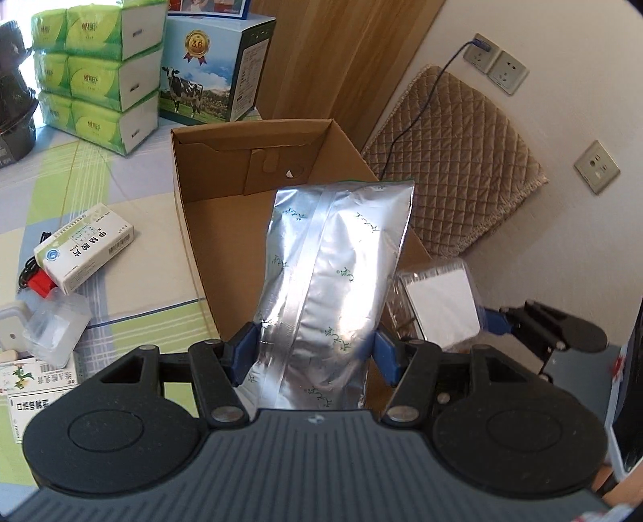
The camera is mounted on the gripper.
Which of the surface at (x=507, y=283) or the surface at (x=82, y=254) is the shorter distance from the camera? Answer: I'd say the surface at (x=82, y=254).
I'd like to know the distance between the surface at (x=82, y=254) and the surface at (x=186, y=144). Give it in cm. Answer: Around 17.3 cm, point to point.
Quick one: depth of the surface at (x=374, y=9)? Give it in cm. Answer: I'd say 50.6 cm.
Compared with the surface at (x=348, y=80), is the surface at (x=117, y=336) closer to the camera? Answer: yep
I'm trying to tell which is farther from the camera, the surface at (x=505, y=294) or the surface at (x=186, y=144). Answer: The surface at (x=505, y=294), by depth.
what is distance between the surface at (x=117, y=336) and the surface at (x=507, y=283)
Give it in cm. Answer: 80.1 cm
